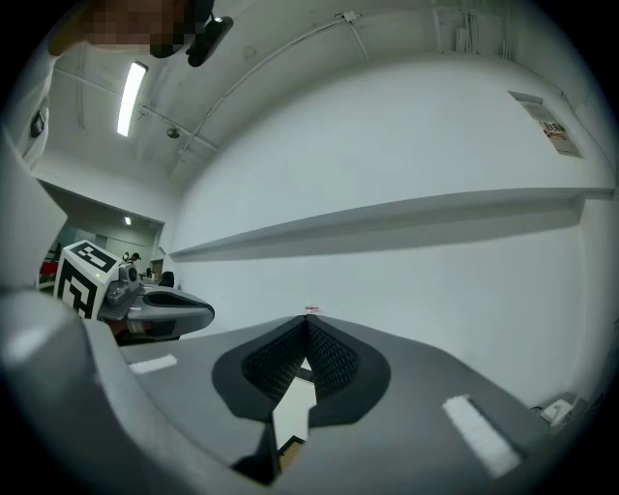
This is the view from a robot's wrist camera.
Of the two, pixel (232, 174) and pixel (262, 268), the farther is pixel (232, 174).
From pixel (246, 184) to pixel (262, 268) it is sixty-seven centimetres.
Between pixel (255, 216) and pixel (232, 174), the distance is seventy-six centimetres.
